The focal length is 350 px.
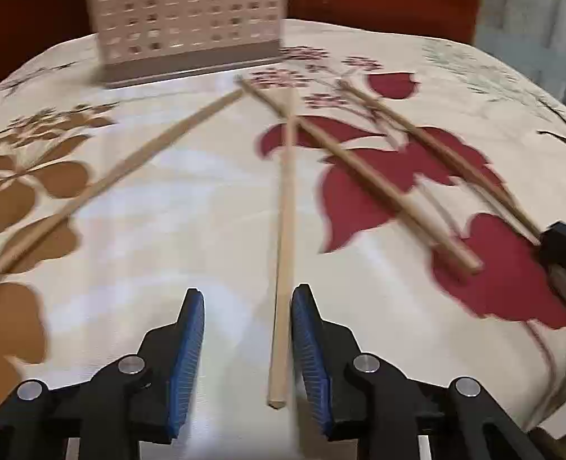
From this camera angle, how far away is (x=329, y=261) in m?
0.150

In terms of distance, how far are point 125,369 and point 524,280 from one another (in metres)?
0.179

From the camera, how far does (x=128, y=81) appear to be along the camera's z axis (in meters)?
0.275

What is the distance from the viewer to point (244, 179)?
0.607ft

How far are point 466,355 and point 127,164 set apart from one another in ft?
0.665

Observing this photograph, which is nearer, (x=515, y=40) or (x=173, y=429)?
(x=173, y=429)

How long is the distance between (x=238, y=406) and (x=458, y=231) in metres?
0.138

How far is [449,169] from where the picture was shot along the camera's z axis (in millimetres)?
206

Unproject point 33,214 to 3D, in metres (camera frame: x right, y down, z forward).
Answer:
(-0.139, -0.007, 0.157)

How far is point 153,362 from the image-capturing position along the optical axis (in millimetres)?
77

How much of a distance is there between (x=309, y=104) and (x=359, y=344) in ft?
0.627

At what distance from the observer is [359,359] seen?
0.079 meters

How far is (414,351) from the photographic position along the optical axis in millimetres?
121

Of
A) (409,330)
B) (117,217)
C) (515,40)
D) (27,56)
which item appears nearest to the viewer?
(409,330)

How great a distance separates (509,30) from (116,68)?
1620 millimetres

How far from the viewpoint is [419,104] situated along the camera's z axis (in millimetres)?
272

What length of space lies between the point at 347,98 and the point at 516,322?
213 mm

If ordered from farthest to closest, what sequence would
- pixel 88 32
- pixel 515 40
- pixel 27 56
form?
pixel 515 40 → pixel 88 32 → pixel 27 56

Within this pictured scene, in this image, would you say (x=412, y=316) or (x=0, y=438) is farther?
(x=412, y=316)

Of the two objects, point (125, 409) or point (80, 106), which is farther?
point (80, 106)

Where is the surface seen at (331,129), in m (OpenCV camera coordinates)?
(0.034, -0.069, 0.229)

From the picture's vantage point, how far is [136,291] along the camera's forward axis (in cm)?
13.2

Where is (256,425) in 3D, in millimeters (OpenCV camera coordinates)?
(-7, 64, 100)
